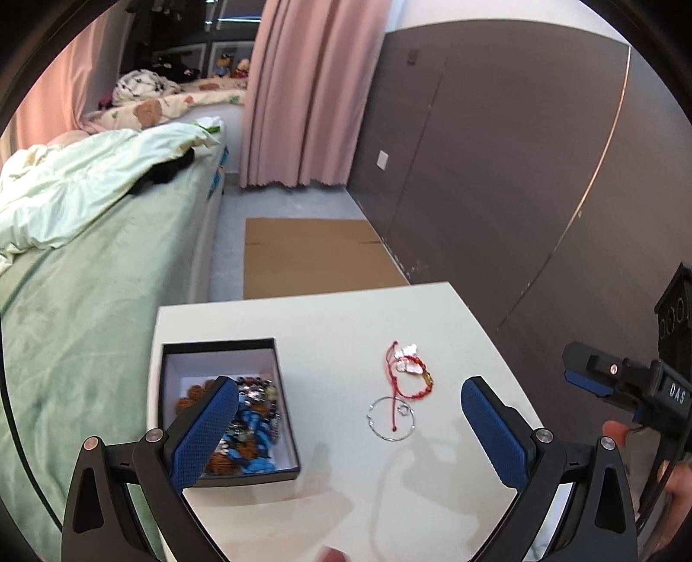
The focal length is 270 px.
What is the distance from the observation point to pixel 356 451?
221 millimetres

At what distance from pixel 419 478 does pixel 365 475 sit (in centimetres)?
5.4

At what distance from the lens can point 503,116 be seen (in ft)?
1.822

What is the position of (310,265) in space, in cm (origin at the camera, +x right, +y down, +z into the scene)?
(-15.8, -14.7, 110.1)

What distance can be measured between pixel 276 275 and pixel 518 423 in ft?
3.333

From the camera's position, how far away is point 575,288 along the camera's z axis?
0.460m

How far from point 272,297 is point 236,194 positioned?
3.010ft

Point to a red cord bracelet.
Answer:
(409, 371)

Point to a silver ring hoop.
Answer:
(391, 419)

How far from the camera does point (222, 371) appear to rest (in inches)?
9.17

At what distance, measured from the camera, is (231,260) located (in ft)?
3.369

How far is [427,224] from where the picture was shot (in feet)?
3.276

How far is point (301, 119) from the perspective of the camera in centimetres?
121.7

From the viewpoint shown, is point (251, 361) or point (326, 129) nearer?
point (251, 361)

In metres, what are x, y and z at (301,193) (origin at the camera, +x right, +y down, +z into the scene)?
(-0.298, -0.690, 1.598)

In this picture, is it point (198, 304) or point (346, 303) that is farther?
point (346, 303)

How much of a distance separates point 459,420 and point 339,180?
5.490 ft

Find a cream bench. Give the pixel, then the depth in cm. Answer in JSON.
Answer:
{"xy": [346, 320], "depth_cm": 33.2}

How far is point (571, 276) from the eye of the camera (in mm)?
470

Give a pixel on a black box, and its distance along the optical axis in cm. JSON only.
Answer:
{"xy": [209, 361], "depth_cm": 21.5}

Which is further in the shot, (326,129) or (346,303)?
(326,129)
